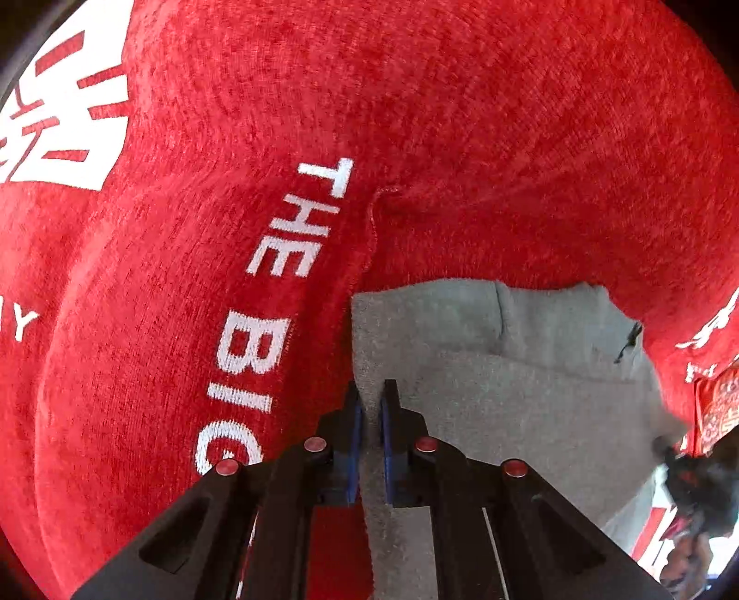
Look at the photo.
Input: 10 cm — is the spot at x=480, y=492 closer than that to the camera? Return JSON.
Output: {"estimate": true}
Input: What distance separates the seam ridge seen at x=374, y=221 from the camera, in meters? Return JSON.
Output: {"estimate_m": 0.189}
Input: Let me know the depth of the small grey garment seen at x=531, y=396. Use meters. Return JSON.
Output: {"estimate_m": 0.136}
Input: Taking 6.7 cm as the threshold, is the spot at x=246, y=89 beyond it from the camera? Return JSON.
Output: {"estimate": true}
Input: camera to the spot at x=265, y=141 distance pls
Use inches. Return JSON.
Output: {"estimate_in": 7.0}
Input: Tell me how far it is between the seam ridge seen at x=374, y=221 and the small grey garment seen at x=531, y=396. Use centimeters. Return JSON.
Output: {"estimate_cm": 14.8}
